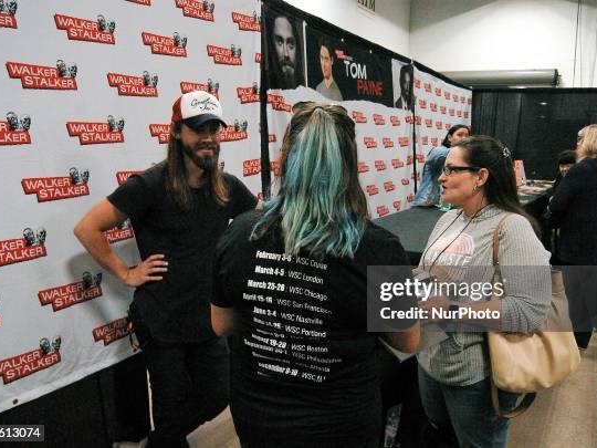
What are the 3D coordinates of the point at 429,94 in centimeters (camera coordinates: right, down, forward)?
(152, -150, 515)

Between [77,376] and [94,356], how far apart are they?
9 cm

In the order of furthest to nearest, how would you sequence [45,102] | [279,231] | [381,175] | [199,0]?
1. [381,175]
2. [199,0]
3. [45,102]
4. [279,231]

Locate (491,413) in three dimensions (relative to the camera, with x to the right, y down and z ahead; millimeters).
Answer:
(559, 548, 1284)

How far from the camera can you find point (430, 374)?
1.35 meters

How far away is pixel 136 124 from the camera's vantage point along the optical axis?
1816 mm

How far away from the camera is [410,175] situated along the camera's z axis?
15.9ft

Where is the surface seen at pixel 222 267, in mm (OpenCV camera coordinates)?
(-158, 90, 939)

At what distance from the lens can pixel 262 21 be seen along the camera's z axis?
2.45m

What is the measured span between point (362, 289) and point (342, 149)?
0.27m

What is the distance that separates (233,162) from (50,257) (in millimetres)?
1023

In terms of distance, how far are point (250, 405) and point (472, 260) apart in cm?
74

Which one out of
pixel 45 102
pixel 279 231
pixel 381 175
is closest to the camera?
pixel 279 231

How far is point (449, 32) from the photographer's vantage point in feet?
26.0

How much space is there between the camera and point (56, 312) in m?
1.60

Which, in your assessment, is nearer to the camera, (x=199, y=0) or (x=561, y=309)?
(x=561, y=309)

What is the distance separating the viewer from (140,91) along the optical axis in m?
1.81

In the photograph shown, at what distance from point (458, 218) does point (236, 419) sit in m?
0.91

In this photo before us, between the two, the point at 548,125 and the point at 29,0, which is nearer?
the point at 29,0

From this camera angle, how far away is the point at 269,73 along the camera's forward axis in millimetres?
2537

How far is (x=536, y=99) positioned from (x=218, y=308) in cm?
734

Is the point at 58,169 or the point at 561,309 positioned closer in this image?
the point at 561,309

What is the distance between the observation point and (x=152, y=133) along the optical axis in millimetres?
1879
